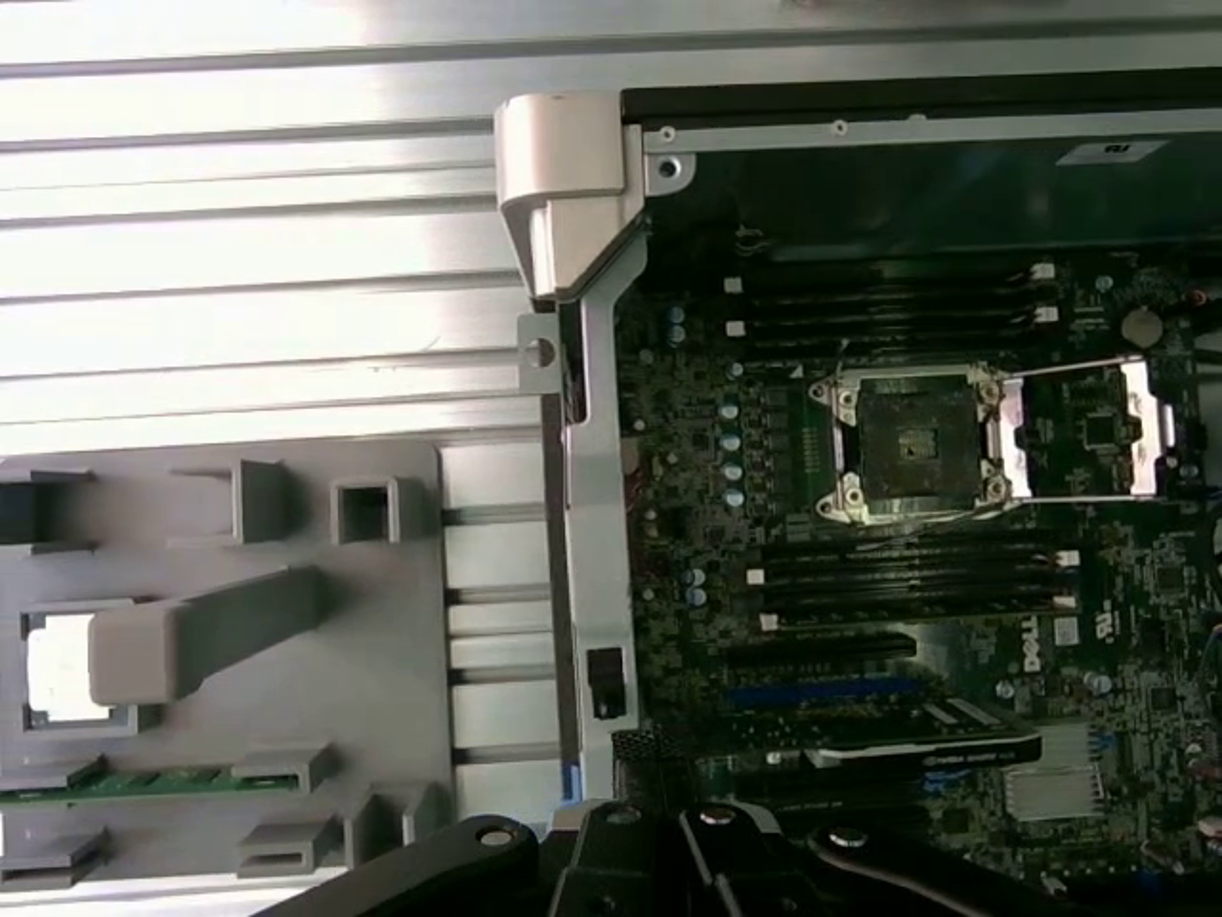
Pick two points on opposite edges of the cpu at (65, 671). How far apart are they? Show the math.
True span: about 5.0 cm
Endpoints: (60, 616), (71, 721)
Span in the image = sqrt((71 - 60)^2 + (721 - 616)^2) = 106 px
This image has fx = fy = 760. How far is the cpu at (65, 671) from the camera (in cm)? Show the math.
Distance from the camera = focal length * true span / span in the image = 760 * 5.0 / 106 = 35.8 cm
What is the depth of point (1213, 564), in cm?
36.1
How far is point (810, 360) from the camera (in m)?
0.36
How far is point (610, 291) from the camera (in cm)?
22.9
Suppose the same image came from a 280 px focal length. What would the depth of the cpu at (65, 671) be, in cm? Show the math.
Distance from the camera = focal length * true span / span in the image = 280 * 5.0 / 106 = 13.2 cm
